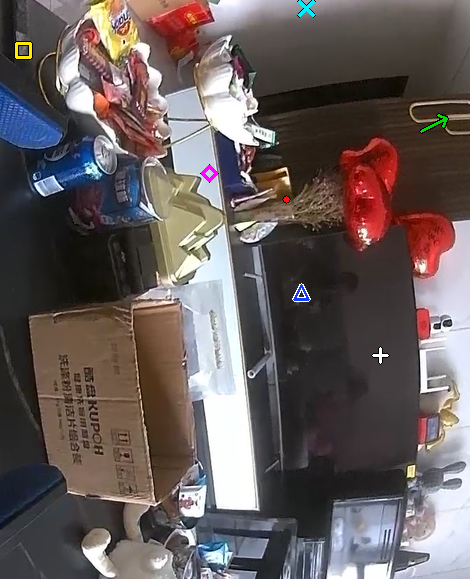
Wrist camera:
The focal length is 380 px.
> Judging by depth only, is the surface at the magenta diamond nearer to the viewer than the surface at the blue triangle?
yes
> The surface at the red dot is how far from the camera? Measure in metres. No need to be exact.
approx. 1.8m
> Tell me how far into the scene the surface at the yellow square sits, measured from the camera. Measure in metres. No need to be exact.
approx. 0.4m
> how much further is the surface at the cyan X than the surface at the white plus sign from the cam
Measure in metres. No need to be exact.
approx. 0.6m
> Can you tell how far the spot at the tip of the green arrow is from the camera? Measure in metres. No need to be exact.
approx. 1.6m
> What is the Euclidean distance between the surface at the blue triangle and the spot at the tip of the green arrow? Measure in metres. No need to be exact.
approx. 1.2m
